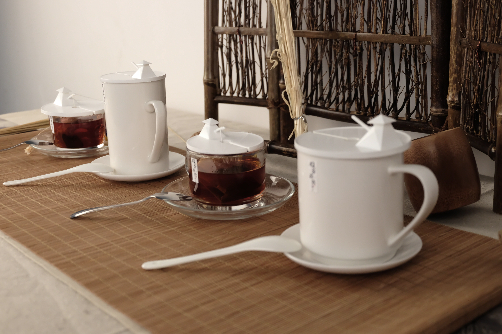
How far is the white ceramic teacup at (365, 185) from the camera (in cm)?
54.4
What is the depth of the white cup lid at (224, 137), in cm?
68.3
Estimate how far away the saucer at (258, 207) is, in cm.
70.2
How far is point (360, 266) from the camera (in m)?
0.56
